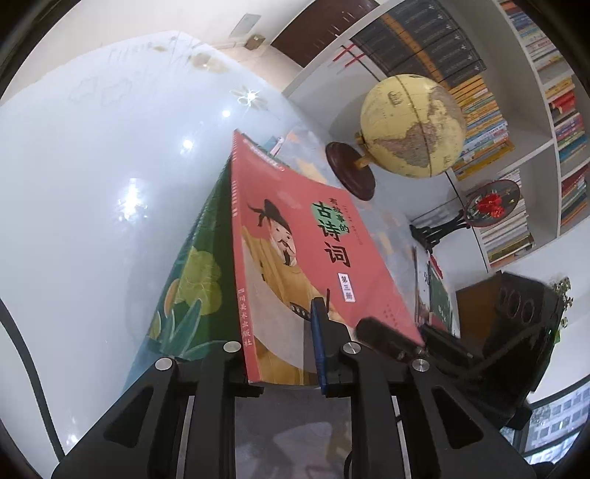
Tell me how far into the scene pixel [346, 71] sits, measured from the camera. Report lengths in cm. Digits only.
34.0
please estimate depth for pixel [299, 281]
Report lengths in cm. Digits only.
13.9
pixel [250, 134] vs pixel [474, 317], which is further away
pixel [474, 317]
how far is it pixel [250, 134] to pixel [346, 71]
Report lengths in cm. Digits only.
26.2
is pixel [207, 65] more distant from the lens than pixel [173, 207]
yes
